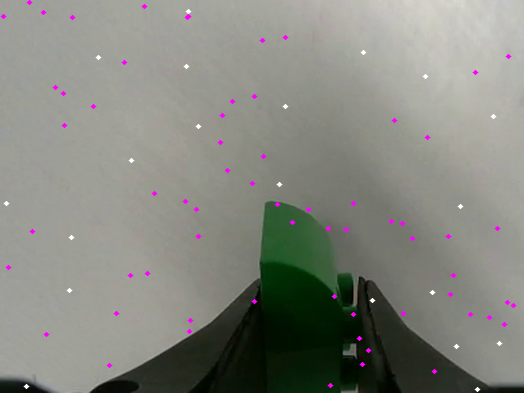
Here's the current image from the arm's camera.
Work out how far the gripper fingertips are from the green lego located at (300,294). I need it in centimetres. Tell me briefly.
Measured at the fingertips, my distance to the green lego located at (300,294) is 2.1 centimeters.

